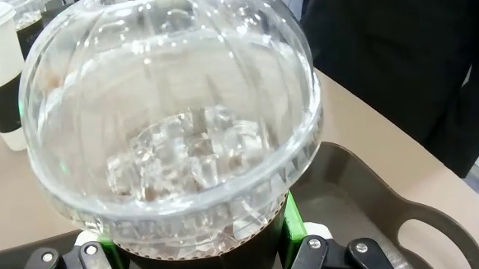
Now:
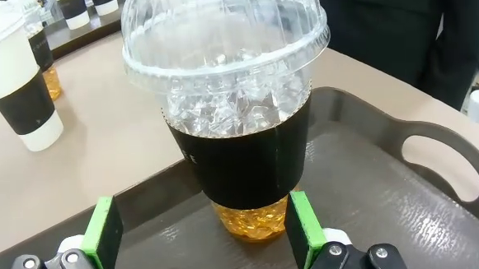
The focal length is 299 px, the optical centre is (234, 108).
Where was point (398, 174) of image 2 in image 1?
[390, 261]
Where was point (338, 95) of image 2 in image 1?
[341, 154]
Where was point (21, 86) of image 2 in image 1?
[4, 84]
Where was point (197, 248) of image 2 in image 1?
out of view
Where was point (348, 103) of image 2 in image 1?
[351, 166]
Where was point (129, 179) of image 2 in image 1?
hidden
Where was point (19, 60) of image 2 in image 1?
[3, 57]
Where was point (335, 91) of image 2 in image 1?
[339, 150]
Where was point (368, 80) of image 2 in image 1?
[378, 134]
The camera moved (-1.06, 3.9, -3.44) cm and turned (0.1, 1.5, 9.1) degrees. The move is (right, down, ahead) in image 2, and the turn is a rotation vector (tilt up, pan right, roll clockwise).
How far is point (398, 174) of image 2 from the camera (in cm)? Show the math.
In image 1: (390, 261)
Lens distortion: too large to triangulate
Depth by eye ≈ 22.2 cm
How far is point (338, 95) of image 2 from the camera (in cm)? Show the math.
In image 1: (341, 154)
Lens distortion: too large to triangulate
Depth by eye ≈ 28.1 cm
